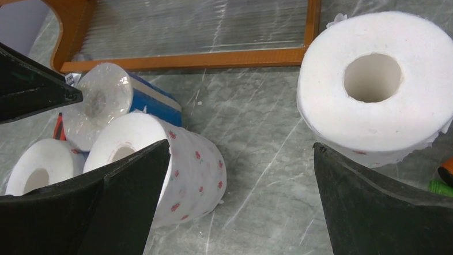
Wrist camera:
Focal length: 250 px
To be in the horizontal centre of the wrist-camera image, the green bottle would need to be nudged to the left.
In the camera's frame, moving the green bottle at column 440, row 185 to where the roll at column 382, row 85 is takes 7.2 centimetres left, 8.9 centimetres up and 3.2 centimetres back.
